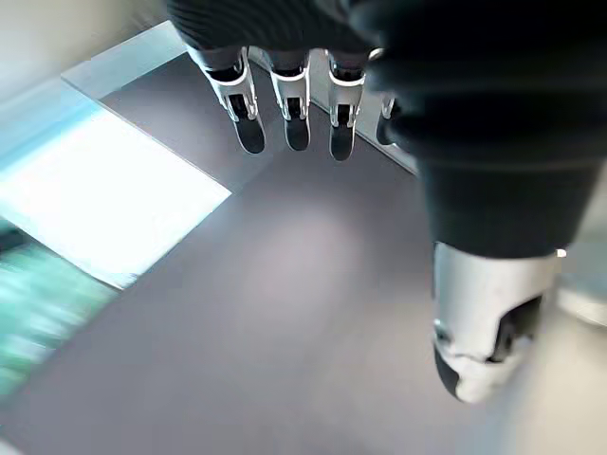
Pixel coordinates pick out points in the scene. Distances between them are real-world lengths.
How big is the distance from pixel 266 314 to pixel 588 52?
682mm

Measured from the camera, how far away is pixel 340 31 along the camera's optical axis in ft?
0.231

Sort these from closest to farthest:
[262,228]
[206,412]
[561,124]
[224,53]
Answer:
[561,124] → [224,53] → [206,412] → [262,228]

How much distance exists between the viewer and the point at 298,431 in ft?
1.887

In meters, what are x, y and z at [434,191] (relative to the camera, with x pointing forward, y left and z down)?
(0.068, -0.029, -0.011)

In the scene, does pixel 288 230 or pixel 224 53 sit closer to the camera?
pixel 224 53

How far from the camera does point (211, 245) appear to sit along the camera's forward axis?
740mm

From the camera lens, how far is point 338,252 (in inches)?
30.59

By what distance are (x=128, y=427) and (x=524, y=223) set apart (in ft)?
2.345

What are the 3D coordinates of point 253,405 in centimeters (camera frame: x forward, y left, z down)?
(58.4, 11.8, 34.3)

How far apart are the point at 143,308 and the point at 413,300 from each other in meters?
0.651

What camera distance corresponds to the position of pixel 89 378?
1.856 feet

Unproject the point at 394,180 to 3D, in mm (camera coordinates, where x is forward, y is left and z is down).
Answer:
(909, -262, -177)

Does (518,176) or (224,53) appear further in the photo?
(224,53)

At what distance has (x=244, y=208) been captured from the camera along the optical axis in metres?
0.799

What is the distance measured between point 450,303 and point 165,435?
662 millimetres

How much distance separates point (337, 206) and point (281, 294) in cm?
30.7

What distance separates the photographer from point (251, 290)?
0.696 meters

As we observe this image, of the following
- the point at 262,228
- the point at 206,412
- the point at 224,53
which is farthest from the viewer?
the point at 262,228

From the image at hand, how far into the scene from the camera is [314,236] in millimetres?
787

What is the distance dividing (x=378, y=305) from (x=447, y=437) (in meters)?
0.299

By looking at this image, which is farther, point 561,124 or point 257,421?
point 257,421

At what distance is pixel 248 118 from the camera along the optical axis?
0.530ft
